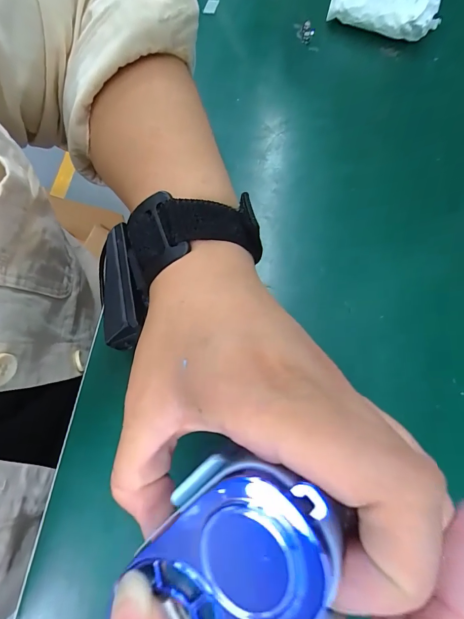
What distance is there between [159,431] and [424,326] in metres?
0.48

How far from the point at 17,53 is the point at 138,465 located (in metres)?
0.21

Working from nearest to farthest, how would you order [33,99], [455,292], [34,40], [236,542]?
[236,542] < [34,40] < [33,99] < [455,292]

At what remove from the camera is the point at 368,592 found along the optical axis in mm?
83

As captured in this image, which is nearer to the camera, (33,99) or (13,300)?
(13,300)

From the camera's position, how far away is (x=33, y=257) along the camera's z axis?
0.17 meters

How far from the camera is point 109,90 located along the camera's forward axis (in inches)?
6.82

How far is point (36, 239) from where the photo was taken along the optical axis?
6.61 inches

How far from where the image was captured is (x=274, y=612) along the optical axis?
81 millimetres

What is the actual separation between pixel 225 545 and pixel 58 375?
0.530 feet

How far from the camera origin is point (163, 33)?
168 mm

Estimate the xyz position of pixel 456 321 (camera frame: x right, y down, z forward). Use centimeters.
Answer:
(30.0, 1.4, 47.3)

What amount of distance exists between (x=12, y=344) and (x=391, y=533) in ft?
0.55

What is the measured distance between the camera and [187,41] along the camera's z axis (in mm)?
186

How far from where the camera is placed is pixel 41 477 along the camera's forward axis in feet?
0.63

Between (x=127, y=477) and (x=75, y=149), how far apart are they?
0.625ft

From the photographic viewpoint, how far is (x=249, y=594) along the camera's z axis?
8.3cm

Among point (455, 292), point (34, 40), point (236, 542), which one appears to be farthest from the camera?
point (455, 292)

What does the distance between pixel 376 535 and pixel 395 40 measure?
0.35 meters

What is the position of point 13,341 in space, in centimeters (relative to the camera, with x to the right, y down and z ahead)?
(-10.9, 1.5, 15.8)

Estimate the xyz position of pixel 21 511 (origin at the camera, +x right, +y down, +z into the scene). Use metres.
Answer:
(-0.116, 0.110, 0.181)

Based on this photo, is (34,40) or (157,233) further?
(34,40)

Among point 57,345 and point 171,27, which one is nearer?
point 171,27
